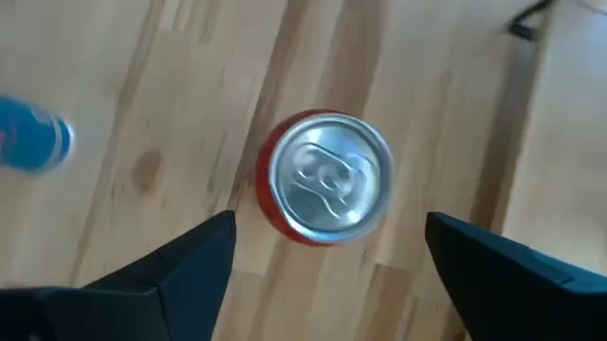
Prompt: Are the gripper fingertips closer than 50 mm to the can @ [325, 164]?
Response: yes

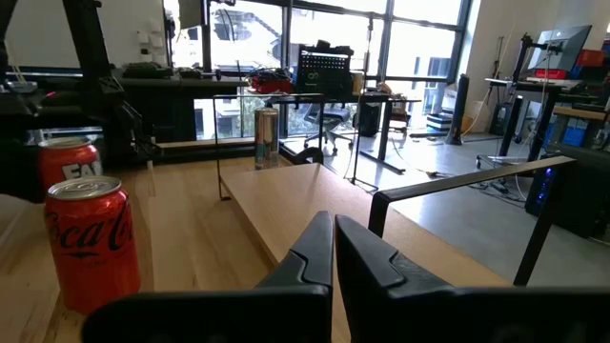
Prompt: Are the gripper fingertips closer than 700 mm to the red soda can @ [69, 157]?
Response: yes

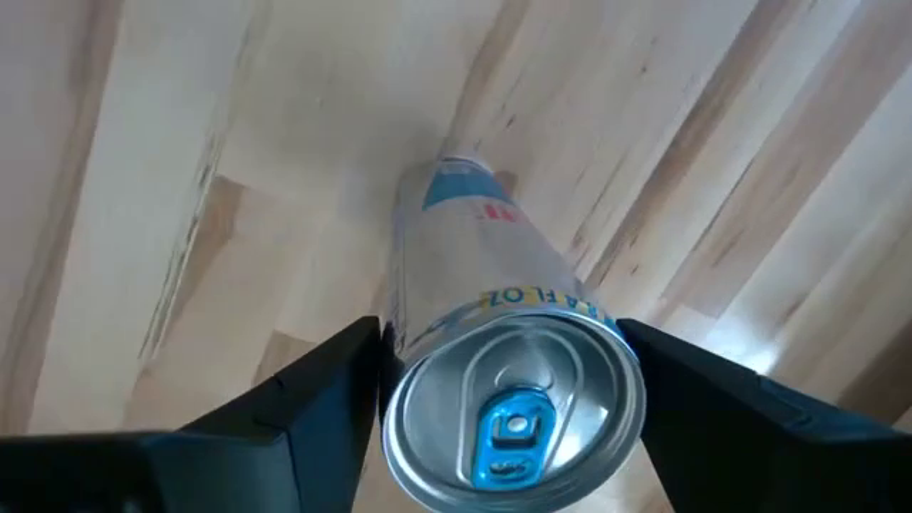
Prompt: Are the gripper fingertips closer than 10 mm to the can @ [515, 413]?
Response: no

